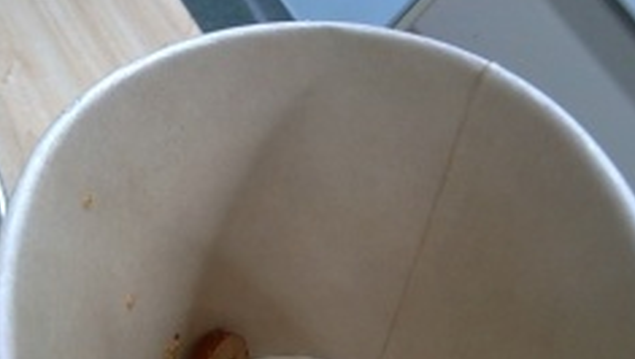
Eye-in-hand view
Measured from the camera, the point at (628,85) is 1.24 metres away.
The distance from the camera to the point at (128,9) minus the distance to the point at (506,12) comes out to -0.90 metres.
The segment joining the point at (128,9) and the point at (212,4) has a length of 1.21 metres.
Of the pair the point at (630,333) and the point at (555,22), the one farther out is the point at (555,22).
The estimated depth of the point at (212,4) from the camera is 1.61 metres.
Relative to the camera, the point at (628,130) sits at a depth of 1.25 metres.
